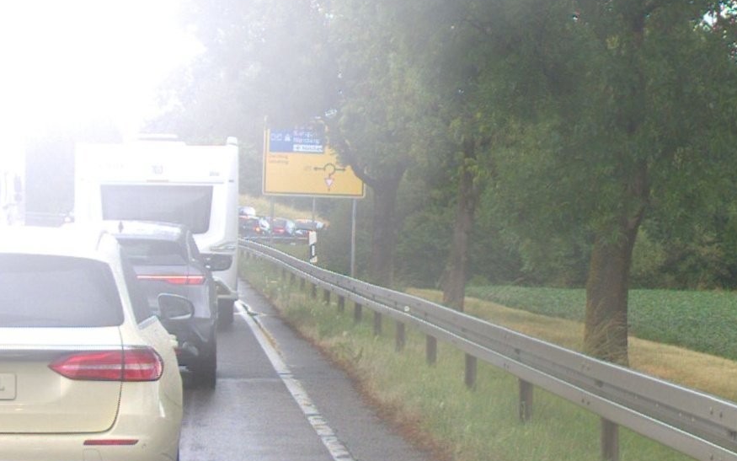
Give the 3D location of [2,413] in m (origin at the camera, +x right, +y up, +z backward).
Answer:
(-1.61, -0.80, -12.59)

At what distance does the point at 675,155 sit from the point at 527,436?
16.3 m

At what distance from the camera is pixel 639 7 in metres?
33.9

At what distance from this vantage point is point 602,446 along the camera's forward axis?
1828 cm

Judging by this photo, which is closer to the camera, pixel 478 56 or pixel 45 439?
pixel 45 439

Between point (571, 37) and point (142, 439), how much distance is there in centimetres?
2507

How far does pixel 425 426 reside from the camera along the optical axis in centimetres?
2066

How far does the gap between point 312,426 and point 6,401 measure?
8.31 metres

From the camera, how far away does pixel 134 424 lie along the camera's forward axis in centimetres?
1267

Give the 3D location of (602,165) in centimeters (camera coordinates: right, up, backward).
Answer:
(277, 77, -3439)

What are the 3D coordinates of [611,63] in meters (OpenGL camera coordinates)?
(2.79, 1.91, -33.38)

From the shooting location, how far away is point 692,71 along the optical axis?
1311 inches

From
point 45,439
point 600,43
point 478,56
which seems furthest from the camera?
point 478,56

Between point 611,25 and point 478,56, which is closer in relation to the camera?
point 611,25

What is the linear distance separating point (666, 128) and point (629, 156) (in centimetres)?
62

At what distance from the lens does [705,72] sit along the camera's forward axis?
33371mm

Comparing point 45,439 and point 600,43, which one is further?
point 600,43

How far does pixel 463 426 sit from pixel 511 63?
16.1m

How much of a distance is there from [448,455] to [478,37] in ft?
62.3

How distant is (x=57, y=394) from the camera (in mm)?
12561

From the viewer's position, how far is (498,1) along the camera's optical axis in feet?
121

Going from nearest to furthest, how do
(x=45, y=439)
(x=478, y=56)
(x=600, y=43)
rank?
(x=45, y=439) < (x=600, y=43) < (x=478, y=56)

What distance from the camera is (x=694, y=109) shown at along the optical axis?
1346 inches
